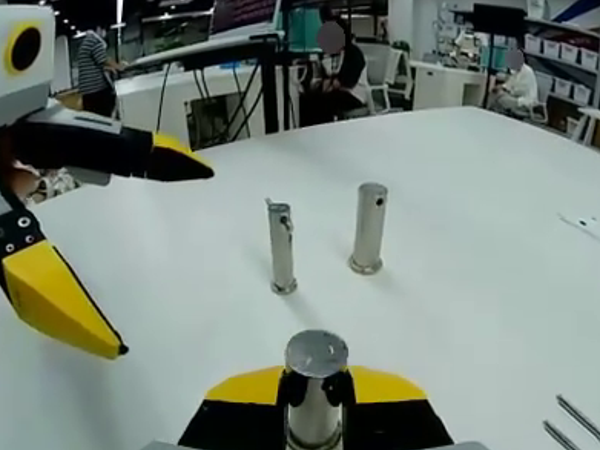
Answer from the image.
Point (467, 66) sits 345.6 cm from the camera.
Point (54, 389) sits 13.5 cm from the camera.
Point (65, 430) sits 11.4 cm from the camera.
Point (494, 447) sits 11.0 cm from the camera.
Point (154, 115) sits 165.0 cm from the camera.
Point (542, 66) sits 331.1 cm from the camera.
